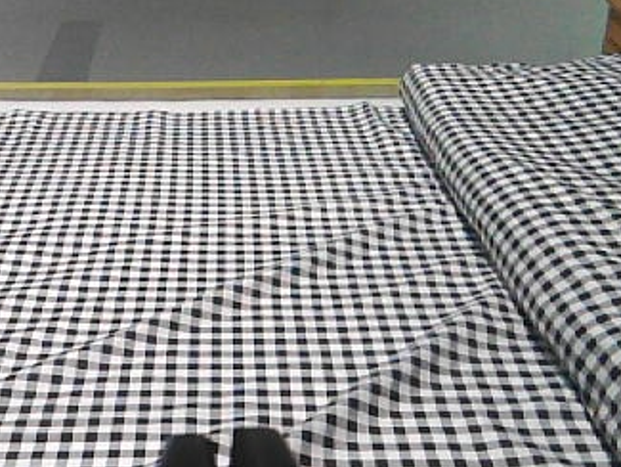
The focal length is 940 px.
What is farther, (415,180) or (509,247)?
(415,180)

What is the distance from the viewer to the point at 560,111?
1261 millimetres

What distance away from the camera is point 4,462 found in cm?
74.3

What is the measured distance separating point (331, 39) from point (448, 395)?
115.48 inches

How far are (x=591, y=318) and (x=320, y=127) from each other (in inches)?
25.75

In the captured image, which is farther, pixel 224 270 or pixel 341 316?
pixel 224 270

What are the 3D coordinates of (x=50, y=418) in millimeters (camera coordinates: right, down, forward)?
(-223, 159, 793)

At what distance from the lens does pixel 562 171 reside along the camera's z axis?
3.630ft

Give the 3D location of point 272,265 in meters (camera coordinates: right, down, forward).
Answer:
(-0.042, 0.035, 1.035)

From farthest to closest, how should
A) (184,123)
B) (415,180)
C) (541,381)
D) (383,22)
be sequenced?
(383,22)
(184,123)
(415,180)
(541,381)

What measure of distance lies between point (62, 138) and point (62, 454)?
0.703m

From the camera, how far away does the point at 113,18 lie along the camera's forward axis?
12.636 feet

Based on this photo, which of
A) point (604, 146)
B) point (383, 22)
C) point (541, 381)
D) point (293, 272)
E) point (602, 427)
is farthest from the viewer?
point (383, 22)

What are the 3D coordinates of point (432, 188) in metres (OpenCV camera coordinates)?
(0.154, -0.056, 1.218)

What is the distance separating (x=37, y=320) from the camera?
930 mm

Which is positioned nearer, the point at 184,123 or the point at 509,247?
the point at 509,247

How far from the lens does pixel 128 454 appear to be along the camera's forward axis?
75.9 cm

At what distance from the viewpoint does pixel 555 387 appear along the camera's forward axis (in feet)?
2.812

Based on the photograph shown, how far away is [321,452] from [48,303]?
0.352 m

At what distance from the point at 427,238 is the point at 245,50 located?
2547 millimetres

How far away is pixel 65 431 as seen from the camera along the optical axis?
0.779 m

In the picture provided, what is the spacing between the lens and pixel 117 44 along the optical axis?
3564 mm

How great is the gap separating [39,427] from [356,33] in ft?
10.207
